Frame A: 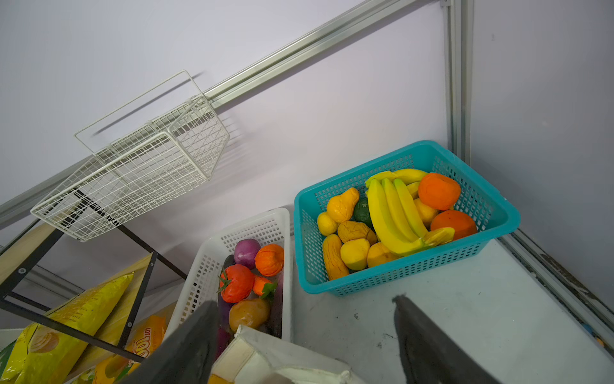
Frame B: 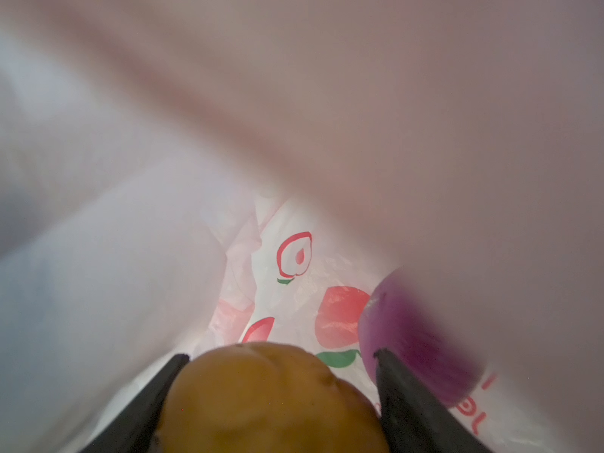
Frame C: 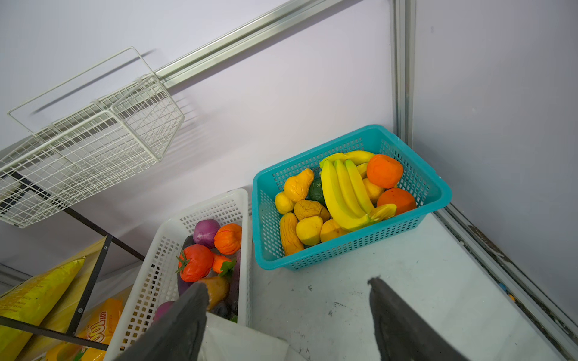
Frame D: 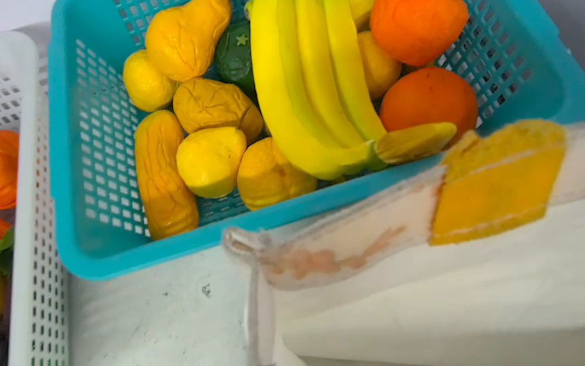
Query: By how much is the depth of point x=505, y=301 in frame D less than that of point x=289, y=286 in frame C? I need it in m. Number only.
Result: 0.228
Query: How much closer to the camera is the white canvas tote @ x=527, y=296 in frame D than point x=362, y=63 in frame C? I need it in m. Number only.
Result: 0.240
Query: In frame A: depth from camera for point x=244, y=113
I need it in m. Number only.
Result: 0.437
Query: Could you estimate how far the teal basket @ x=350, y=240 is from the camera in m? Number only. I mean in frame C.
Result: 0.331
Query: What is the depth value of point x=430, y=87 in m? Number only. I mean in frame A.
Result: 0.441
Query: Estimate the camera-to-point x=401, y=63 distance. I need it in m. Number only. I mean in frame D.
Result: 0.335
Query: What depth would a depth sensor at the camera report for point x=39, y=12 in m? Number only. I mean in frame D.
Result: 0.325
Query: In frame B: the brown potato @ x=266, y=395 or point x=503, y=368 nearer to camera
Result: brown potato @ x=266, y=395
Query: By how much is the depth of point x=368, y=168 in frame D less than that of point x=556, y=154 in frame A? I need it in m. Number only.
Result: 0.057
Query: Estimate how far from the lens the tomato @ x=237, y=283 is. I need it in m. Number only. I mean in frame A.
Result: 0.457
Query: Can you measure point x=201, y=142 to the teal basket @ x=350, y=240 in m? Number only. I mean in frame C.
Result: 0.376
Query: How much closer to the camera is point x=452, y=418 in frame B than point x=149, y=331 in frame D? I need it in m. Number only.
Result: 0.236
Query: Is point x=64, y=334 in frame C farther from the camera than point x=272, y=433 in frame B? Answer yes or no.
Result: Yes
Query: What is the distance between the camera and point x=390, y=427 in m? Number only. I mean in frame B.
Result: 0.086
